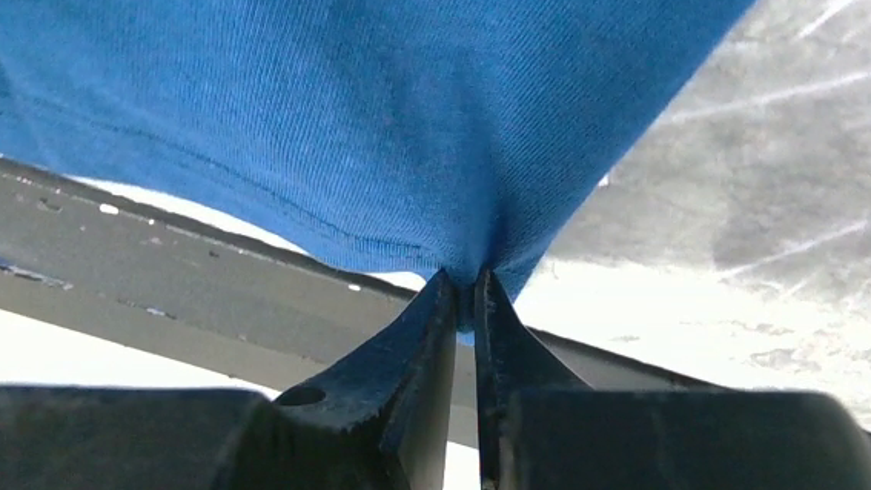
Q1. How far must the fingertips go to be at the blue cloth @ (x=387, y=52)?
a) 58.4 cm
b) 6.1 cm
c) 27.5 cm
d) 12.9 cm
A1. b

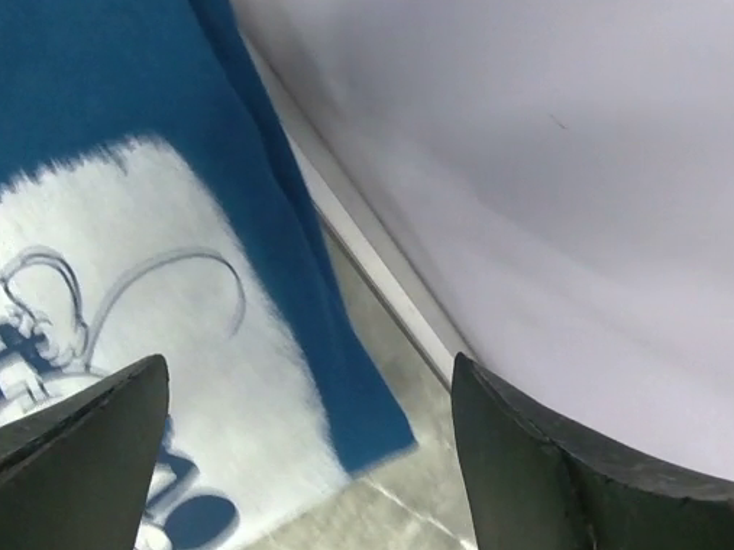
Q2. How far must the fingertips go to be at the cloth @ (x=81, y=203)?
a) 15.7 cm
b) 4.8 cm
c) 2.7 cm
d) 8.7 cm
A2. d

